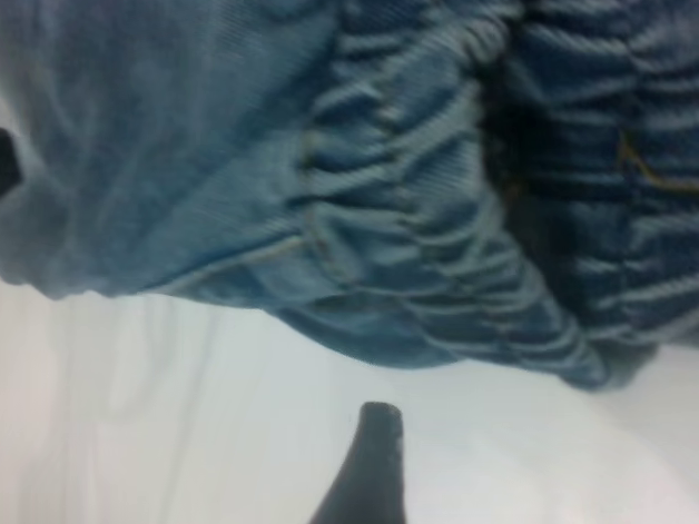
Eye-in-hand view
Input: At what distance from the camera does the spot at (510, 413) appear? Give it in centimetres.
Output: about 18.0 cm
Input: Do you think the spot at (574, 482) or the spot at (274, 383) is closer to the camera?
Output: the spot at (574, 482)
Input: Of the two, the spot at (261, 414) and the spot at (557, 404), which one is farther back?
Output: the spot at (261, 414)
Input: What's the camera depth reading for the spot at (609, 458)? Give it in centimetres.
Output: about 16.3 cm
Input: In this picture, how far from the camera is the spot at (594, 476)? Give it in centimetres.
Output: about 16.6 cm
